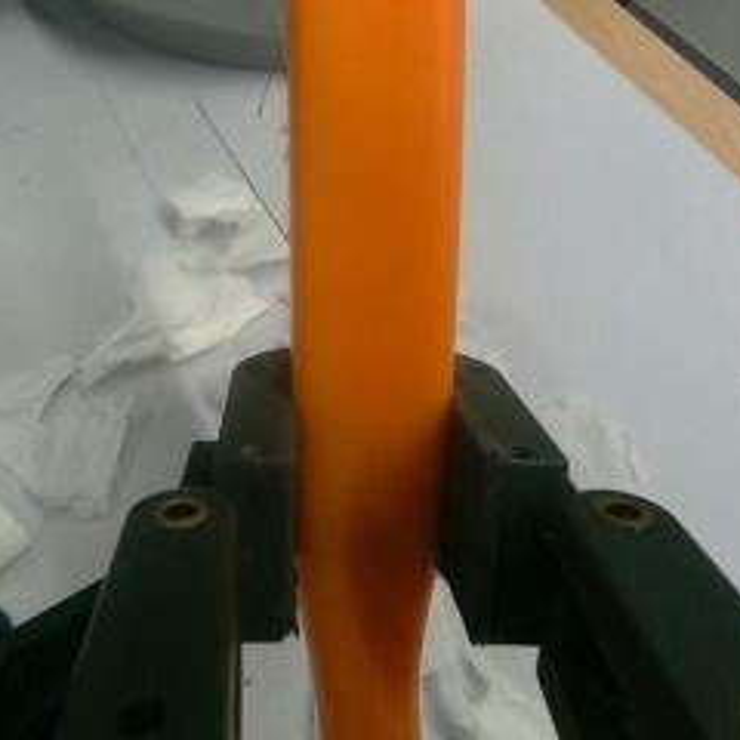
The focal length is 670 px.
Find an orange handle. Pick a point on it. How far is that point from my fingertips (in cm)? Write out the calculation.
Where the fingertips would meet: at (354, 408), depth ~ 11.2 cm
Orange handle: at (371, 47), depth ~ 8.0 cm
Forward = object depth - fingertip depth = 8.0 - 11.2 = -3.2 cm
Right of the fingertips ~ 0.0 cm
Down from the fingertips ~ -4.5 cm
Straight-line distance = sqrt(forward**2 + right**2 + down**2) = sqrt((-3.2)**2 + 0.0**2 + (-4.5)**2) = 5.5 cm
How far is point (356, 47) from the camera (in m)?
0.08
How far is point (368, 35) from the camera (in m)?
0.08
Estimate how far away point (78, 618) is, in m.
0.07
